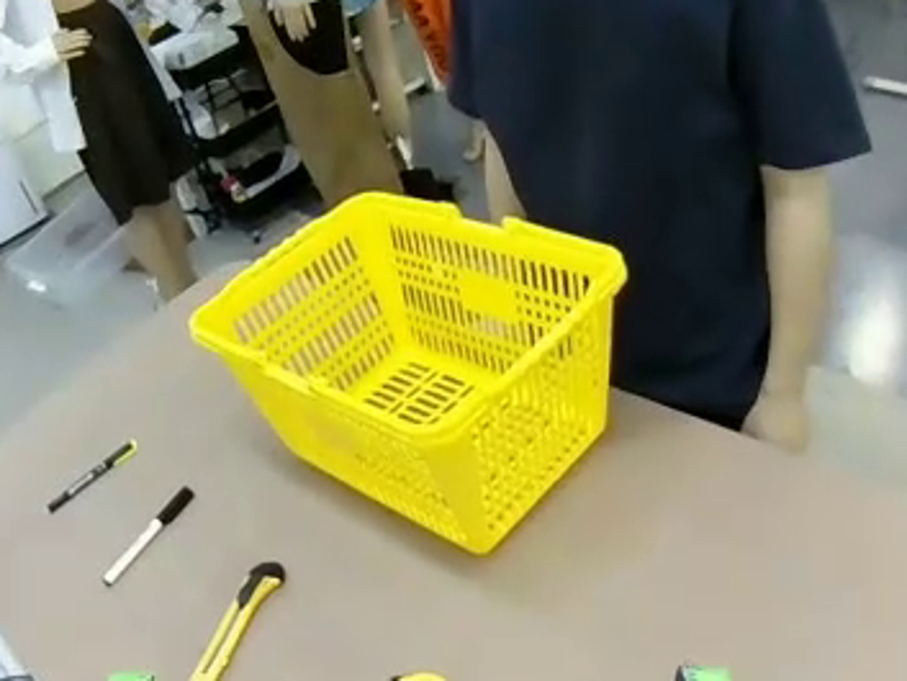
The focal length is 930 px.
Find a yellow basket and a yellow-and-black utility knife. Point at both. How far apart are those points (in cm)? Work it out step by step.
Yellow basket: pixel (417, 345), depth ~ 103.6 cm
Yellow-and-black utility knife: pixel (268, 576), depth ~ 84.7 cm
Offset in the image plane ~ 26.5 cm
Depth offset = 103.6 - 84.7 = 18.9 cm
Distance = sqrt(offset in the image plane**2 + depth offset**2) = sqrt(26.5**2 + 18.9**2) = 32.5 cm
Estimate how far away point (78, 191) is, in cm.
432.7
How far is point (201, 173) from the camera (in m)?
3.449
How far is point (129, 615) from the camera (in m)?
0.870
